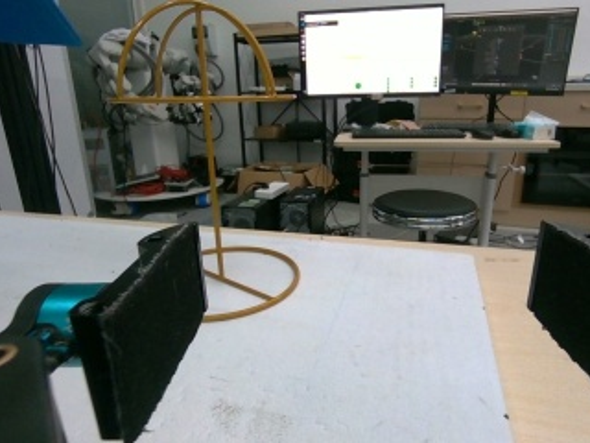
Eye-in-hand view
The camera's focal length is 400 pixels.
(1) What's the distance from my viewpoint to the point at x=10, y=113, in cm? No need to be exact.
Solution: roughly 135cm
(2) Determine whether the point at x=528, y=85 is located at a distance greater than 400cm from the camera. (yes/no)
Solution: no
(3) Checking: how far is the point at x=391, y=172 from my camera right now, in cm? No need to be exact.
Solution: roughly 272cm
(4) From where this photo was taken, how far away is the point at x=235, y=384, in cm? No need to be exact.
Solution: roughly 26cm
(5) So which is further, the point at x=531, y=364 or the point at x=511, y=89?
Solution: the point at x=511, y=89
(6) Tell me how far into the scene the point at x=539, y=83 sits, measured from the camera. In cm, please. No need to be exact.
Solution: roughly 153cm
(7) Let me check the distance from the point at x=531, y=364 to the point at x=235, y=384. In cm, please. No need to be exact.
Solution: roughly 21cm
